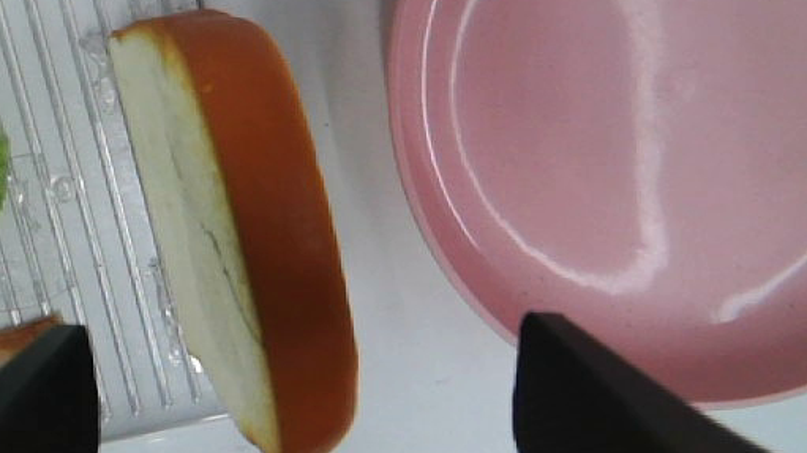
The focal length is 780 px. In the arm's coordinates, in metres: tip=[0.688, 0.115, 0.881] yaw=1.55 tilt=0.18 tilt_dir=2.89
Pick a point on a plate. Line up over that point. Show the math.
Plate: pixel (599, 70)
Where the gripper would land: (293, 324)
Error right in the image ≈ 0.109 m
Error up in the image ≈ 0.040 m
Image right, in the arm's axes = (cos(yaw), sin(yaw)) = (cos(1.55), sin(1.55)) = (0.021, 1.000)
Image up, in the arm's axes = (-sin(yaw), cos(yaw)) = (-1.000, 0.021)
Move = error right × image right + error up × image up = 0.109 × (0.021, 1.000) + 0.040 × (-1.000, 0.021) = (-0.038, 0.110) m
Goal = tip + move = (0.688, 0.115) + (-0.038, 0.110) = (0.650, 0.225) m
Length of the move = √((-0.038)² + 0.110²) = 0.116 m
Lined up already (within 0.02 m)? 0.116 ≥ 0.02, so no
